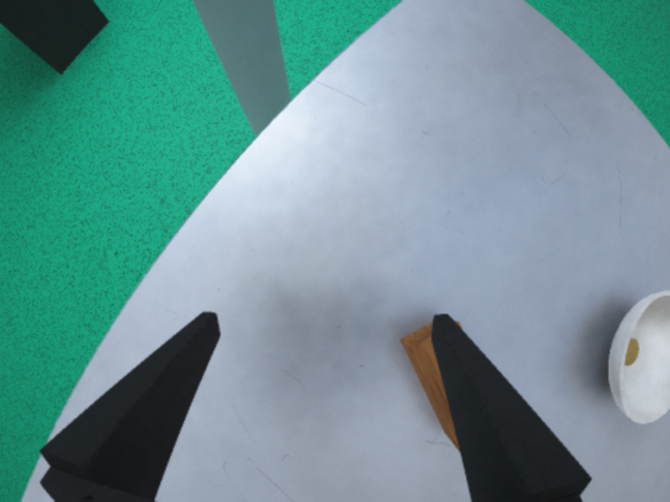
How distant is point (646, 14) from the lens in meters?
0.936

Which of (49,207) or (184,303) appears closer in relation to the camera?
(184,303)

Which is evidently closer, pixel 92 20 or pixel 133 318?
pixel 133 318

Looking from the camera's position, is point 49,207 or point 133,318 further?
point 49,207

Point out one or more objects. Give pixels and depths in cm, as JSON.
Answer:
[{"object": "coin", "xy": [631, 352], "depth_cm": 17.6}]

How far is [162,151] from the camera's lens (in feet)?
2.709

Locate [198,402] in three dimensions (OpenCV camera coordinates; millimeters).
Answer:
(-75, 83, 175)

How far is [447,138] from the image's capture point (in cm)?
19.0

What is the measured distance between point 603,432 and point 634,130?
0.227 meters

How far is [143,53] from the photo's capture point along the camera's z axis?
85.0 cm

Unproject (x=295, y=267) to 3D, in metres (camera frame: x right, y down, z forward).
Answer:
(-0.020, 0.008, 0.182)

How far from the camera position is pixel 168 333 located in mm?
178

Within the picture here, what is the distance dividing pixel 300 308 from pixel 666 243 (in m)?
0.273

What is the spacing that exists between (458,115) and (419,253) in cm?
8.7

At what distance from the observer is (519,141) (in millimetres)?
191

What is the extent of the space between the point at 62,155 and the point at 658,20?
8.168ft

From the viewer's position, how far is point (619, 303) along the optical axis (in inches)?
7.27

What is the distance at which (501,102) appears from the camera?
19.3 cm
